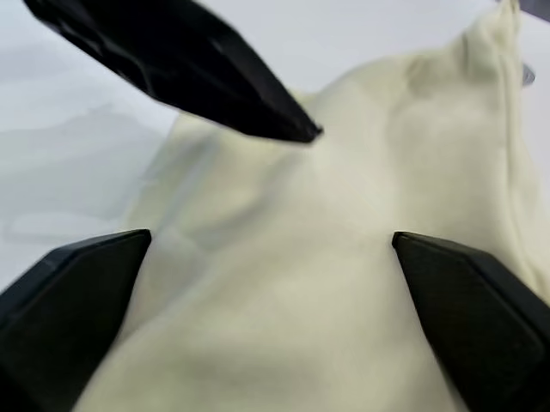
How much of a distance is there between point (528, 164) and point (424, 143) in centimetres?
4.1

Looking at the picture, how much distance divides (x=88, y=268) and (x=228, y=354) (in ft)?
0.137

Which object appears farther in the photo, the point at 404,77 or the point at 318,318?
the point at 404,77

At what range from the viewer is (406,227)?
0.099 meters

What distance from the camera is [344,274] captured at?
84 mm

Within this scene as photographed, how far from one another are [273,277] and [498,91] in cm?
13.9

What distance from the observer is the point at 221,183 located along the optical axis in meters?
0.105

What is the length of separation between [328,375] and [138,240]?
70 mm

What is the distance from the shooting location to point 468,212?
0.315ft

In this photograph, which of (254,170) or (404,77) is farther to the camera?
(404,77)

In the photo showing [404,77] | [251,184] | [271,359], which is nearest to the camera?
[271,359]

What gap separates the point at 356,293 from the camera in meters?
0.081

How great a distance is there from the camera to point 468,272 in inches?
2.46

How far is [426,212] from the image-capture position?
0.101 metres

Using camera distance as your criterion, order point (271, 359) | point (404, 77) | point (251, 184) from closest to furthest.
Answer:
point (271, 359) < point (251, 184) < point (404, 77)

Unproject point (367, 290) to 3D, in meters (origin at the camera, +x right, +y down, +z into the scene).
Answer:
(0.029, 0.023, 0.083)

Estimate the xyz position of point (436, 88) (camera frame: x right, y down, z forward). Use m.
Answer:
(0.083, -0.067, 0.134)

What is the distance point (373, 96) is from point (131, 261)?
5.19 inches

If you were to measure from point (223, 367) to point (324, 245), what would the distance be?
4.6cm

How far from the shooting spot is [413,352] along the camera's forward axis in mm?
76

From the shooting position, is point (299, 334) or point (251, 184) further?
point (251, 184)

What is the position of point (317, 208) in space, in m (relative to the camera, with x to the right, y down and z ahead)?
(0.015, -0.004, 0.093)

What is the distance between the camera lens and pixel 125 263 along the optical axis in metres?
0.080
